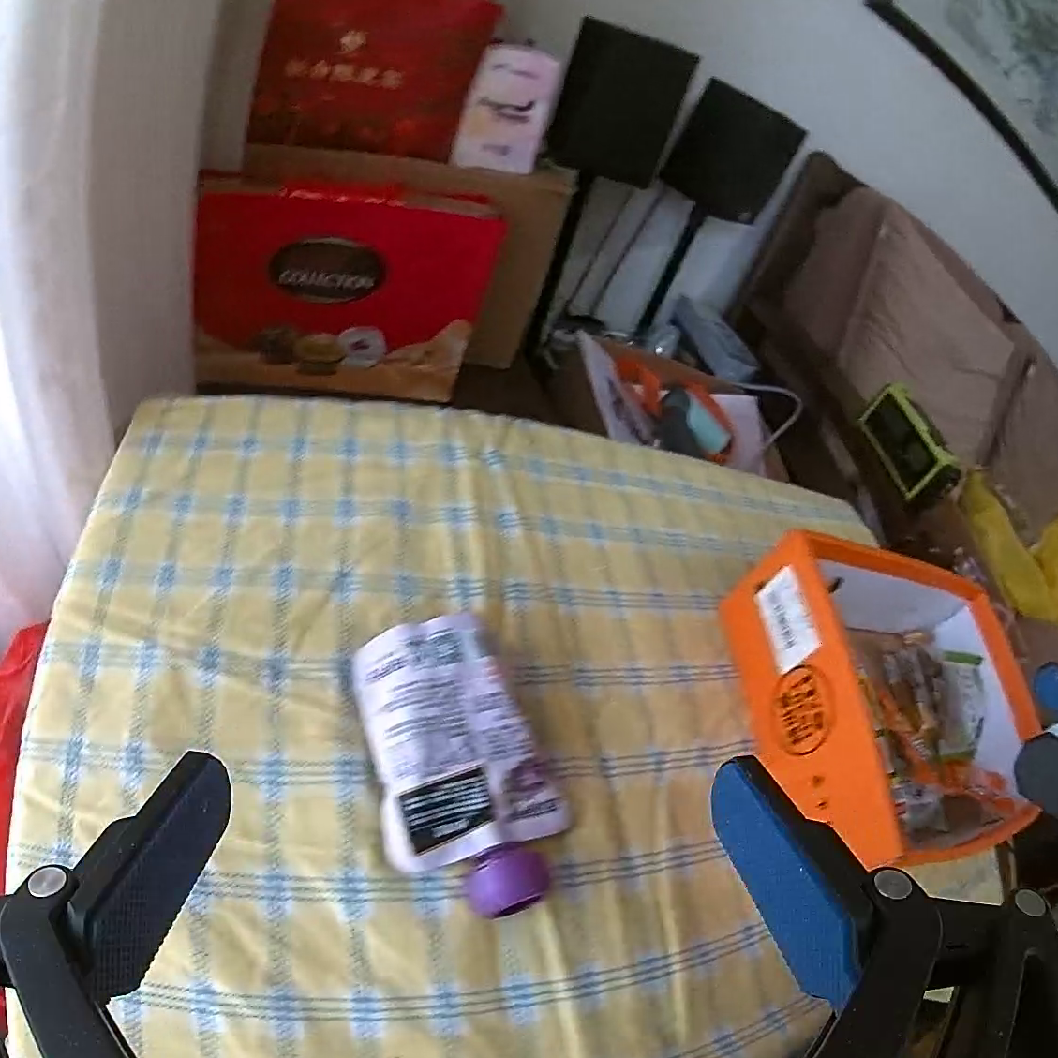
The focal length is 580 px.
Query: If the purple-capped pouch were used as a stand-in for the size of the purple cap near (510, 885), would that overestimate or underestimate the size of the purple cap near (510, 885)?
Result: overestimate
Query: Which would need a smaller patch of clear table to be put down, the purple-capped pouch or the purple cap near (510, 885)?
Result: the purple cap
